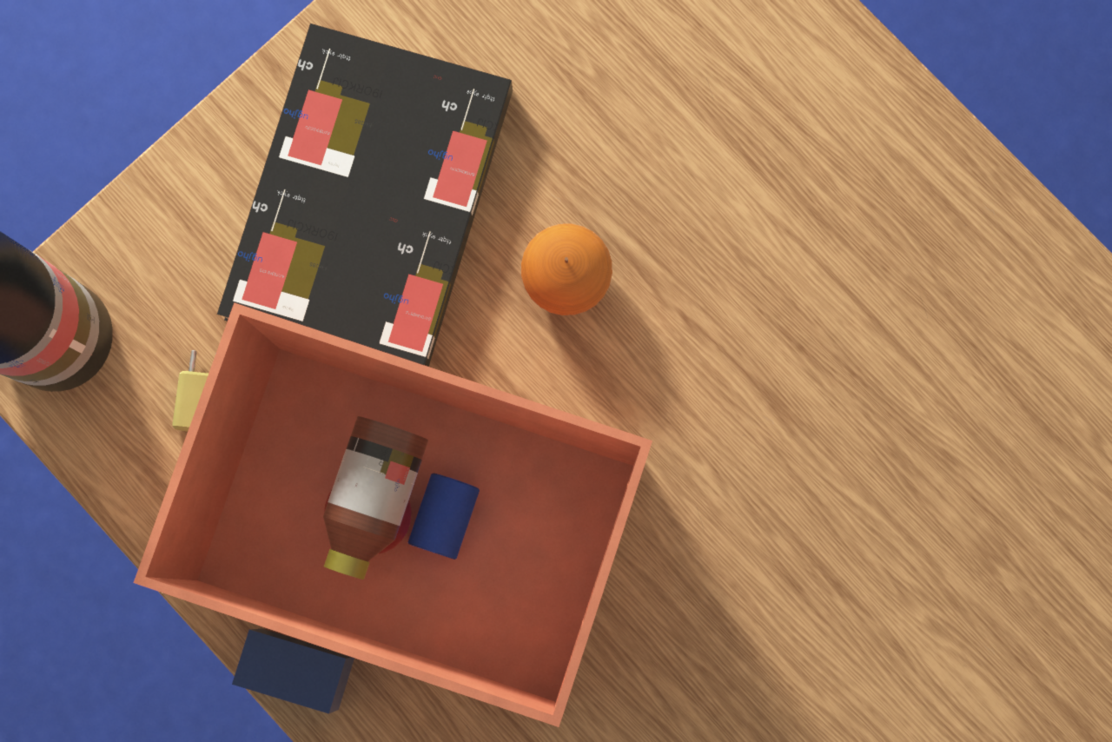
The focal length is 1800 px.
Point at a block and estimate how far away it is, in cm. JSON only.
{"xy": [293, 670], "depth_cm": 131.0}
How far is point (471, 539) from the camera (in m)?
1.371
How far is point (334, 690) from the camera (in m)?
1.307
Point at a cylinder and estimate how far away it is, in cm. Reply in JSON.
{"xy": [443, 516], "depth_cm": 133.5}
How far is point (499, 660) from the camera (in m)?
1.359
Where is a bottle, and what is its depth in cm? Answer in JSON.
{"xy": [370, 493], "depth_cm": 125.8}
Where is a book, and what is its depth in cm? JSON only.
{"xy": [368, 193], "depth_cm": 138.0}
